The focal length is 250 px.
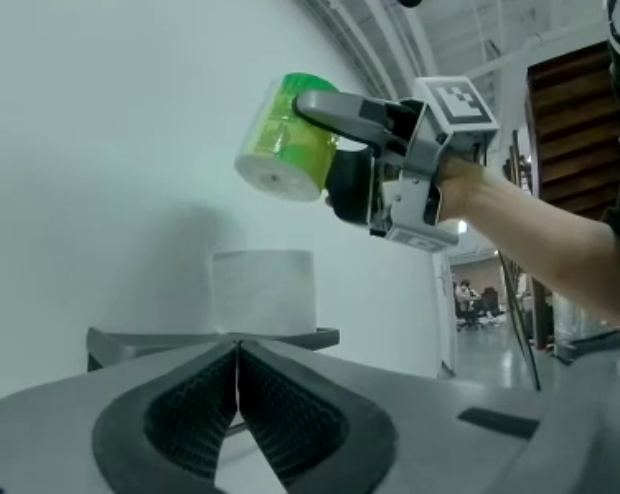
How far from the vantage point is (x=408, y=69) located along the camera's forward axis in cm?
150.6

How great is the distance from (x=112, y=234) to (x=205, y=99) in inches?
9.70

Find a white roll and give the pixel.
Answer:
(264, 288)

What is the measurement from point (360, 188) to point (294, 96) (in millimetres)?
113

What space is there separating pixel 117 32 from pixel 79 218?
25.5cm

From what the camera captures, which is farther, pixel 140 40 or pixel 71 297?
pixel 140 40

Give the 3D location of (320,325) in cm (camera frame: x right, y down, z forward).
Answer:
(2.3, 14.9, 48.0)

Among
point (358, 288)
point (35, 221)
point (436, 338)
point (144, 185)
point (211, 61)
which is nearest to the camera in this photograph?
point (35, 221)

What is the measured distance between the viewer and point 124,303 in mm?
179

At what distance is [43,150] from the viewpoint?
12.0cm

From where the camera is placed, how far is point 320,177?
218mm

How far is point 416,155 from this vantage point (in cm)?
19.2

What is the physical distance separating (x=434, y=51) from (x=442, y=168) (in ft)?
7.729

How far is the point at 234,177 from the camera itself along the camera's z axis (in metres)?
0.334

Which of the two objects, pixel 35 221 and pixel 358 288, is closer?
pixel 35 221

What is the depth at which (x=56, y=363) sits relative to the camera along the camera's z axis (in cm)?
11.9

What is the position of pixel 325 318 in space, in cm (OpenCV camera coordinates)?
(3.3, 14.1, 50.1)

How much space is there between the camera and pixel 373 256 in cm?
85.7
